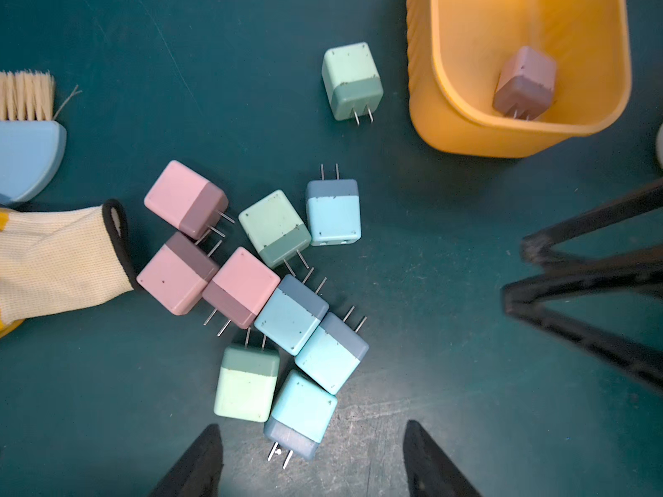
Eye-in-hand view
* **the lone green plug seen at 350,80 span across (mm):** 45
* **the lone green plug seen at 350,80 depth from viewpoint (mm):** 228
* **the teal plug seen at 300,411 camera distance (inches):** 8.1
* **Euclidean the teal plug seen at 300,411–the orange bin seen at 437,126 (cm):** 23.2
